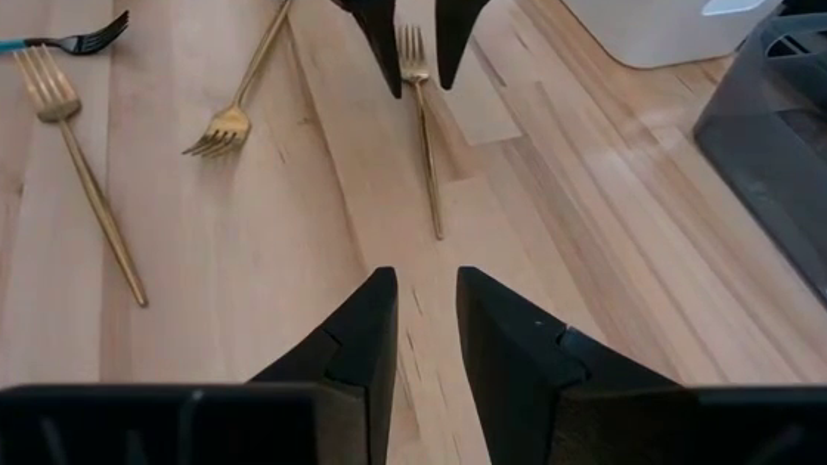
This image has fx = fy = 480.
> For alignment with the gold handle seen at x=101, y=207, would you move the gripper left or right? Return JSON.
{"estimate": "left"}
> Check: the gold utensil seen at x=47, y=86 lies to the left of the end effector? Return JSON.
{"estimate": true}
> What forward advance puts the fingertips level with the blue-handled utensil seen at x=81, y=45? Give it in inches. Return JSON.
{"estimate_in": 10.9}
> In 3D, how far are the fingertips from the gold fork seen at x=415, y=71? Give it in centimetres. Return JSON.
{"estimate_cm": 28.6}
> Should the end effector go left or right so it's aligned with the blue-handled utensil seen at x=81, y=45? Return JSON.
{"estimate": "left"}
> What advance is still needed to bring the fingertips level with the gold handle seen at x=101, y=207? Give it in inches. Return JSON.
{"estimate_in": 6.3}
